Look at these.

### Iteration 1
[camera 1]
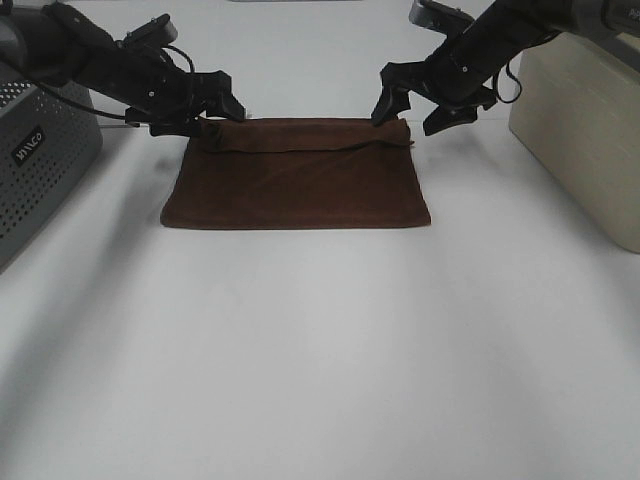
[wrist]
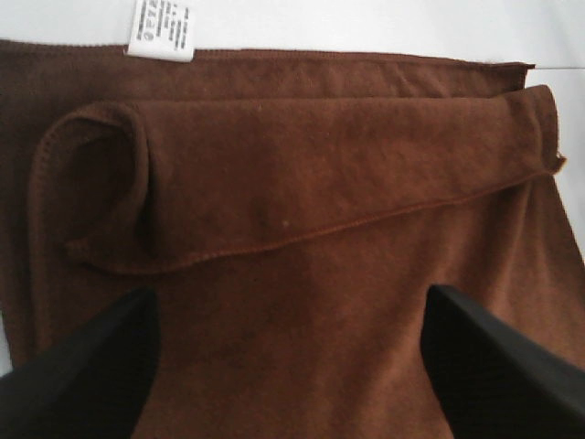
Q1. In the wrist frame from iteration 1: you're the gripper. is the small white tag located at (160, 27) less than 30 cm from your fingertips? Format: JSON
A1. {"result": true}


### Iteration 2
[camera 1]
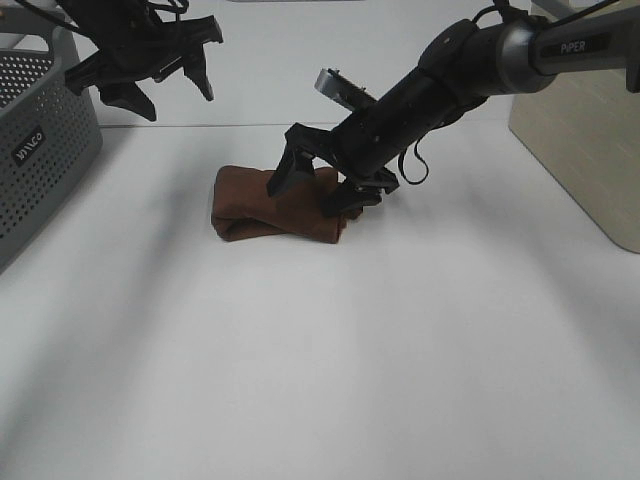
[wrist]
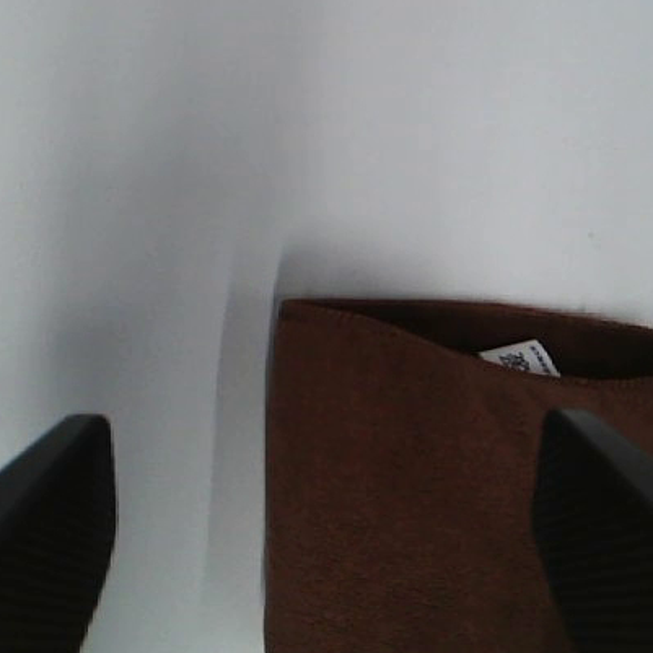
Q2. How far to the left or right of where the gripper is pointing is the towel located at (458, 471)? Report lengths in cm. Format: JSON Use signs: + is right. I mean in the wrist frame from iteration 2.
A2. {"right_cm": 4.2}

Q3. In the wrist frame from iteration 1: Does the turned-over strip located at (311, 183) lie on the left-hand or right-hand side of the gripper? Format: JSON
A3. {"result": "right"}

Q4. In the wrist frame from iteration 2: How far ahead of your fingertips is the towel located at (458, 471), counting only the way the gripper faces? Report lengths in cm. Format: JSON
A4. {"result_cm": 10.3}

